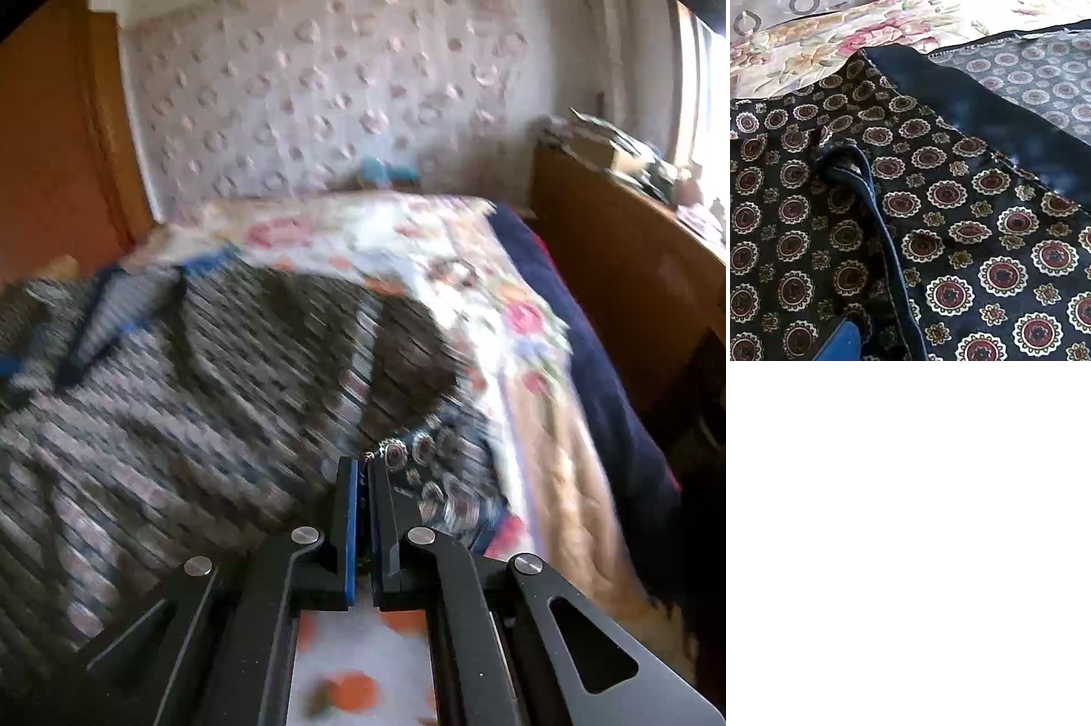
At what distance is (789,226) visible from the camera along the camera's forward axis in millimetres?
144

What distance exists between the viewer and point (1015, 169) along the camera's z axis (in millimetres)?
146

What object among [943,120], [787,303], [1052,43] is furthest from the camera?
[1052,43]

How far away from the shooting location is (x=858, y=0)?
1654 millimetres

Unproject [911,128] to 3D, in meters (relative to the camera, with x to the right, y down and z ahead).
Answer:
(0.000, -0.026, 0.177)

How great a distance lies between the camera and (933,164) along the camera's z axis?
0.516 feet

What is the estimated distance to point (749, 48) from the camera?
3.262ft

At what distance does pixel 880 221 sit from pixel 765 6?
1.854 meters

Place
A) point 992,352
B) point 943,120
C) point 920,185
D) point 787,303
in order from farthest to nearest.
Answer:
point 943,120 > point 920,185 > point 787,303 > point 992,352

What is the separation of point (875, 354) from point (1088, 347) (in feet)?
0.225

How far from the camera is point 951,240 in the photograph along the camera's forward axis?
12.8cm

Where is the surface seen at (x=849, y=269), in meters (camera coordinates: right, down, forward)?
(-0.023, 0.032, 0.128)

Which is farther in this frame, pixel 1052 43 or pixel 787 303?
pixel 1052 43

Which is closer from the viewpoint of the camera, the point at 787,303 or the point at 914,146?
the point at 787,303

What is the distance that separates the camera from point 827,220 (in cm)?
14.5

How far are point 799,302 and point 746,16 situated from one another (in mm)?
1888

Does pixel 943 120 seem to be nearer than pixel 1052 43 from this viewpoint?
Yes

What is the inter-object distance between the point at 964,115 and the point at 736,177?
0.385ft

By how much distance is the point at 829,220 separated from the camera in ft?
0.474

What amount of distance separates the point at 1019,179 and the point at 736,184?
0.131m

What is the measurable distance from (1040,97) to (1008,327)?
12.6 cm

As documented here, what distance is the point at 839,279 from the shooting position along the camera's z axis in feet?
0.413

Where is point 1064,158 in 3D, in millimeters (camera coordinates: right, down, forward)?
(67, -11, 145)
